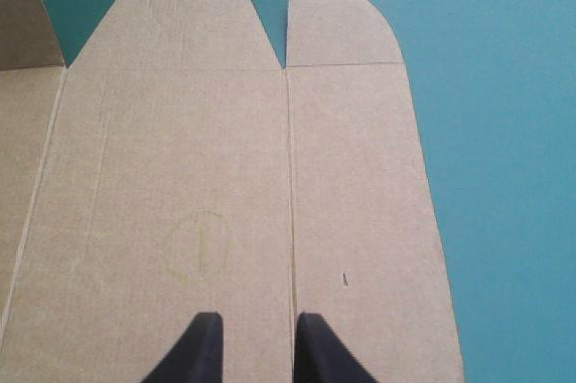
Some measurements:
How much higher or lower than the tool line is the teal-green cover at (x=76, y=19), as seen by the wrist camera in m? Reply in plain English. Answer: Target offset 0.08 m up.
How much reach is still needed along the approach axis to get level with the teal-green cover at (x=76, y=19) in m? Reply in plain English. Answer: 0.38 m along the approach axis.
My fingers vs the teal-green cover at (x=76, y=19): how far apart, left to right in m? Reply in plain English. Answer: About 0.16 m left, I think.
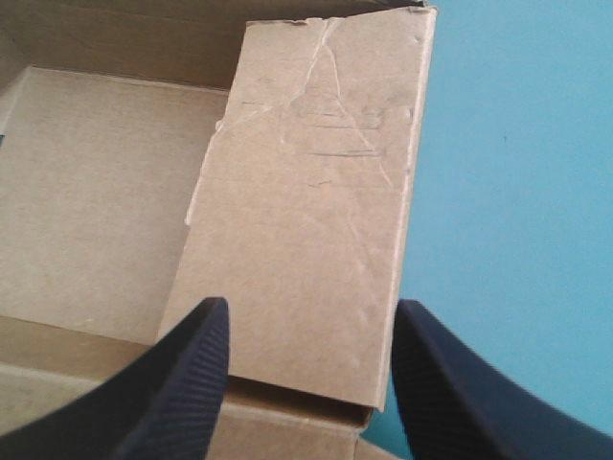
How much reach is still needed along the approach axis to get level with the box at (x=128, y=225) in m? Reply in plain English. Answer: 0.18 m along the approach axis.
My fingers vs the box: how far apart, left to right in m? Reply in plain English. Answer: About 0.12 m left, I think.
